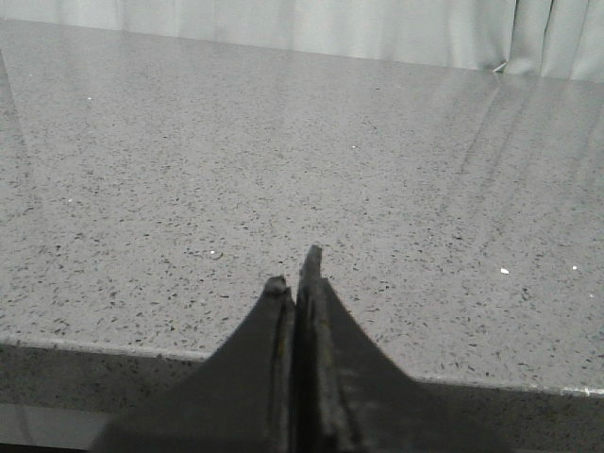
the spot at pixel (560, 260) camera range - 27 centimeters
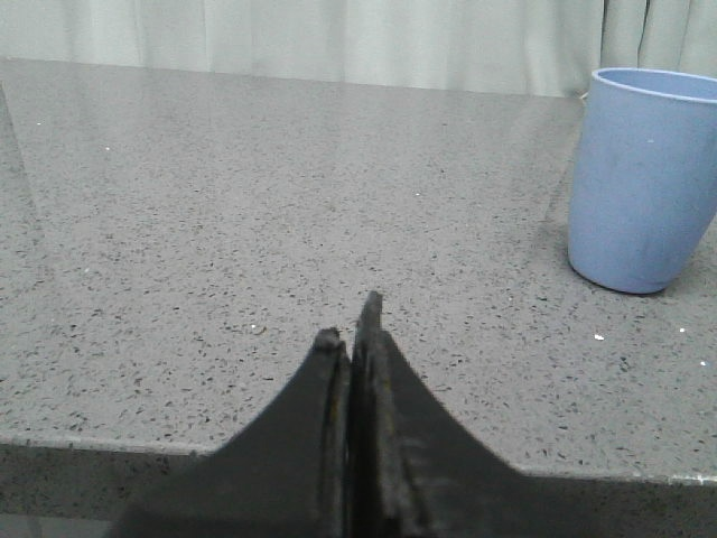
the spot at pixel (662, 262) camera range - 28 centimeters
